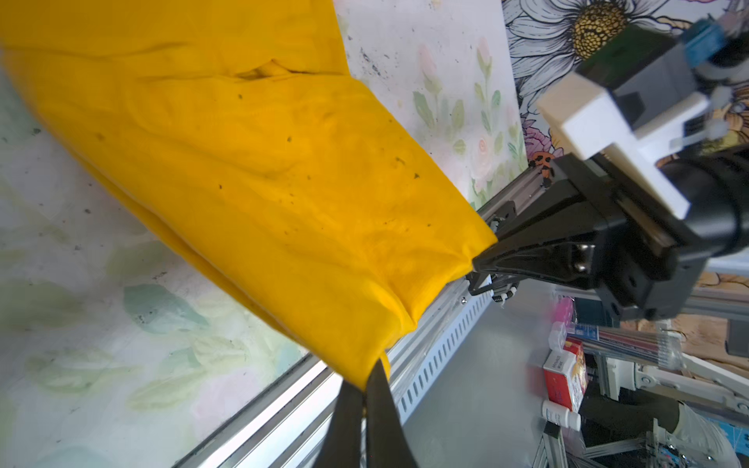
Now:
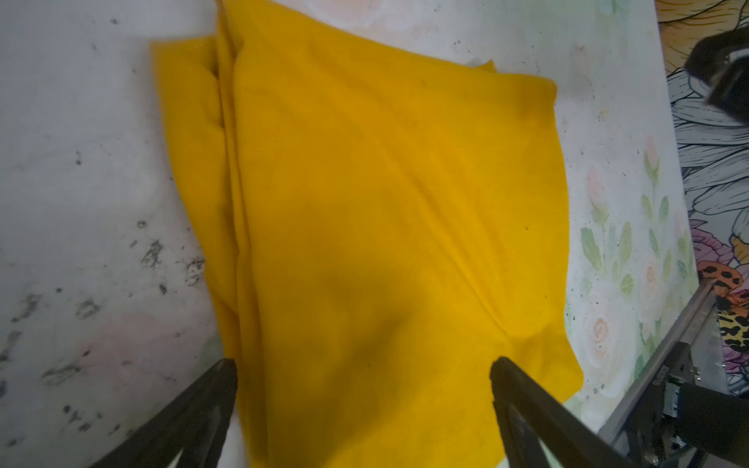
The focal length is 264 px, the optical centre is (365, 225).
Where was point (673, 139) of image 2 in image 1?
[506, 46]
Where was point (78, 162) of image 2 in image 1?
out of view
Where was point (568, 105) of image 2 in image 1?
out of view
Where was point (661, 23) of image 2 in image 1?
out of view
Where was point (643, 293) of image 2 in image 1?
[475, 158]
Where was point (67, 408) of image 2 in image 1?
out of view
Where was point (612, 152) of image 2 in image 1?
[444, 39]
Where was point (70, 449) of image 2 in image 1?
out of view
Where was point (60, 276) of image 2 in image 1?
out of view
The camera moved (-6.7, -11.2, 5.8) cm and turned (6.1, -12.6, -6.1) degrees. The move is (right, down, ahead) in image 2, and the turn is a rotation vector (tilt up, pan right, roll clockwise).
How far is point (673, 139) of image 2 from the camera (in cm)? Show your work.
Same point in image 1: (506, 46)
Lens distortion: small, but non-square pixels can throw off triangulation
Depth ≈ 41.4 cm
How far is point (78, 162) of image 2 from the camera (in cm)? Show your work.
Same point in image 1: out of view, so can't triangulate
Depth ≈ 9.2 cm
